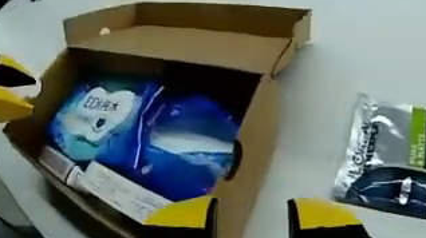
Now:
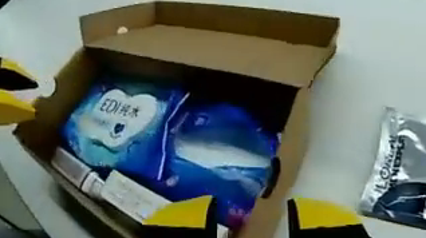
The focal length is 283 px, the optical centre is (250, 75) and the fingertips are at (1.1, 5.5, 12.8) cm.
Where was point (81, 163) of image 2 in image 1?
[66, 159]
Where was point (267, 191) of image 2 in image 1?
[230, 174]
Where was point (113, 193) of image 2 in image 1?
[92, 182]
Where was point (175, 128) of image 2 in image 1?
[151, 120]
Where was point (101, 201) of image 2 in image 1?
[86, 194]
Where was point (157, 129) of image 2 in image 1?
[134, 121]
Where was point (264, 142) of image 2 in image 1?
[234, 130]
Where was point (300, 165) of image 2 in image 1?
[272, 152]
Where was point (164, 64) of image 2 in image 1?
[143, 61]
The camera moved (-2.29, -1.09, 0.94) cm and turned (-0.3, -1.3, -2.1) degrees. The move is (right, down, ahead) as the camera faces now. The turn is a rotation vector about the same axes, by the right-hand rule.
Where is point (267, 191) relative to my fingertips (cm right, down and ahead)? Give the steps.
In image 1: (230, 174)
Lens distortion: too large to triangulate
Depth ≈ 17.2 cm
Right of the camera ≈ 1.1 cm
Down from the camera ≈ 7.6 cm
Offset = (right, down, depth) − fingertips = (1.1, 7.6, 17.2) − (1.1, 5.5, 12.8) = (0.0, 2.1, 4.4) cm
Between the fingers? no
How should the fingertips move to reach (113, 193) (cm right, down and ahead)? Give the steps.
In image 1: (92, 182)
Lens distortion: large, but it mostly cancels out here
Corrected for the turn = (92, 182) rotated by (0.3, 1.3, 2.1) degrees = (97, 173)
Shift in y = 173 − 193 = -20 px
Pixels from centre = 173 − 75 = 98 px
Depth = (focal length × move down − pixels from centre × move ahead) / shift = (283 × (-1.09) − 98 × 0.94) / (-20) = (-308.47 − 92.12) / (-20) = -400.59 / (-20) = 20.0 cm
Right of the camera ≈ -11.4 cm
Down from the camera ≈ 9.8 cm
Offset = (right, down, depth) − fingertips = (-11.4, 9.8, 20.0) − (1.1, 5.5, 12.8) = (-12.5, 4.3, 7.2) cm
Between the fingers? no
